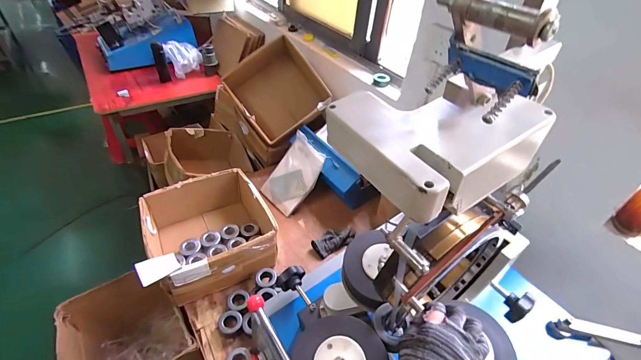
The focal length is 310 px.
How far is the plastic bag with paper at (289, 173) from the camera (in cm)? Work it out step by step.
Edges: (313, 146), (275, 206)
True size ≈ 26.7 cm
Apparent size = √((313 - 275)² + (206 - 146)²) = 71 px
Depth = focal length × true size / apparent size = 310 × 26.7 / 71 = 116.6 cm
